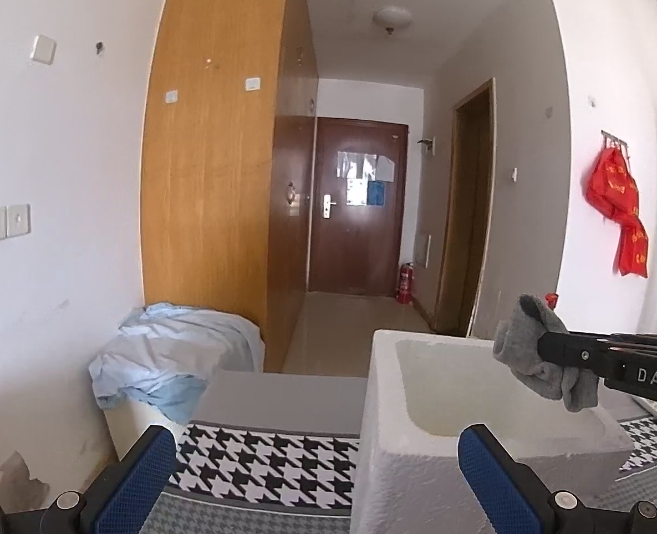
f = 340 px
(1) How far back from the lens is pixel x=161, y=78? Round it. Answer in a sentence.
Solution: I'd say 1.2 m.
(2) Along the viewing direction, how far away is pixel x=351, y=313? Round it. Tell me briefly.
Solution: Approximately 3.4 m.
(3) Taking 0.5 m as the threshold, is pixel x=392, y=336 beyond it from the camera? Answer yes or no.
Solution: No.
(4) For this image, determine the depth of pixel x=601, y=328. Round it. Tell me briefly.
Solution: About 1.3 m from the camera.
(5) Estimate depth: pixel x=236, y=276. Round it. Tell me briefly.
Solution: About 1.4 m from the camera.
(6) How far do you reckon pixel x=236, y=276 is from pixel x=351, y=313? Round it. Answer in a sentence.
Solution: They're about 2.1 m apart.
